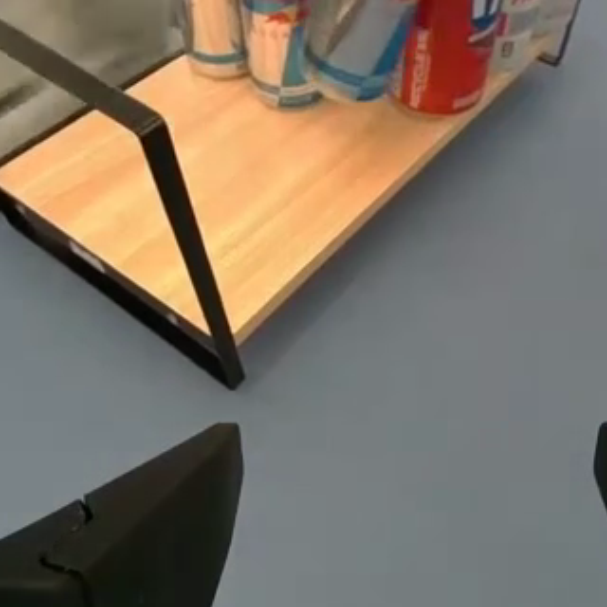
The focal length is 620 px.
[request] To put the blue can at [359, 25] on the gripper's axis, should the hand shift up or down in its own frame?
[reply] up
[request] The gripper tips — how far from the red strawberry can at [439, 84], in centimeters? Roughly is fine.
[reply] 33cm
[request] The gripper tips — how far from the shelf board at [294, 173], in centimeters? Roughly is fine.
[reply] 29cm
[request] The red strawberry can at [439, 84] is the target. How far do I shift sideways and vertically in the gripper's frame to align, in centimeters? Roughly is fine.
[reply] 4cm to the right, 8cm up
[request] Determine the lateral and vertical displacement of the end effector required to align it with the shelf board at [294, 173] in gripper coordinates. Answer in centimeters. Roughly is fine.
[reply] 5cm to the left, 3cm up
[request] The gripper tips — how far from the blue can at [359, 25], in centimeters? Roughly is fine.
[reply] 30cm
